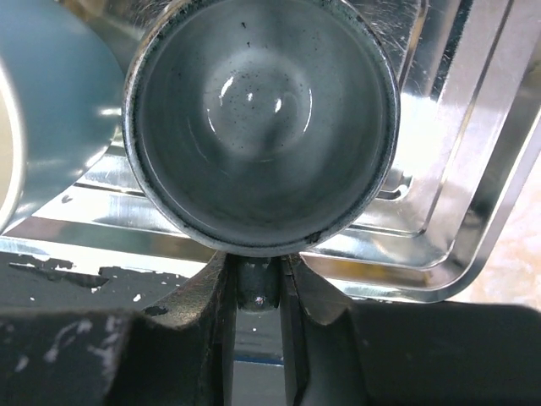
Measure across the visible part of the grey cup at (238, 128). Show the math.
Real size ≈ 8.2 cm
Opposite edges: (123, 128), (397, 128)
Apparent size = 397 - 123 = 274 px
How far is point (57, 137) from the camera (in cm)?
8.9
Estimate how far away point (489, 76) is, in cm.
17.7
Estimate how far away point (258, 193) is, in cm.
13.2
